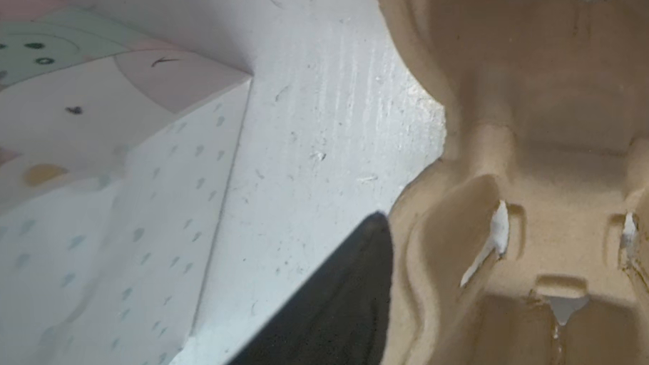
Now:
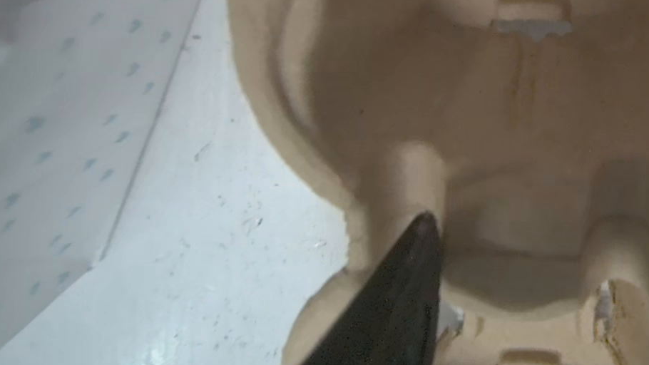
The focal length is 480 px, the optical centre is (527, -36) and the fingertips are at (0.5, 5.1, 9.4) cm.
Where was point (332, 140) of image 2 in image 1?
[441, 53]
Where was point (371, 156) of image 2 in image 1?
[467, 70]
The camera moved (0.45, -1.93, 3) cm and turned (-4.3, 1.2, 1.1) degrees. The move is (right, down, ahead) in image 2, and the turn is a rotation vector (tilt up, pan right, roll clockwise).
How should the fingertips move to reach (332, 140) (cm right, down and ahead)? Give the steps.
Match in image 1: (441, 53)
Lens distortion: small
Corrected for the turn = (441, 53) rotated by (4.3, -1.2, -1.1) degrees = (433, 18)
Shift in y = 18 − 140 = -122 px
Pixels from centre = 18 − (-36) = 54 px
Depth = (focal length × move down − pixels from centre × move ahead) / shift = (480 × (-1.93) − 54 × 3) / (-122) = (-926.4 − 162) / (-122) = -1088.4 / (-122) = 8.9 cm
Right of the camera ≈ -3.6 cm
Down from the camera ≈ 3.1 cm
From the fingertips = (right, down, depth) − fingertips = (-3.6, 3.1, 8.9) − (0.5, 5.1, 9.4) = (-4.1, -2.0, -0.5) cm
Between the fingers? no
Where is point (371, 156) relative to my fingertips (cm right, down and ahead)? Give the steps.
Match in image 1: (467, 70)
Lens distortion: small
Corrected for the turn = (467, 70) rotated by (4.3, -1.2, -1.1) degrees = (459, 34)
Shift in y = 34 − 156 = -122 px
Pixels from centre = 34 − (-36) = 70 px
Depth = (focal length × move down − pixels from centre × move ahead) / shift = (480 × (-1.93) − 70 × 3) / (-122) = (-926.4 − 210) / (-122) = -1136.4 / (-122) = 9.3 cm
Right of the camera ≈ -3.1 cm
Down from the camera ≈ 3.5 cm
From the fingertips = (right, down, depth) − fingertips = (-3.1, 3.5, 9.3) − (0.5, 5.1, 9.4) = (-3.6, -1.6, -0.1) cm
Between the fingers? maybe
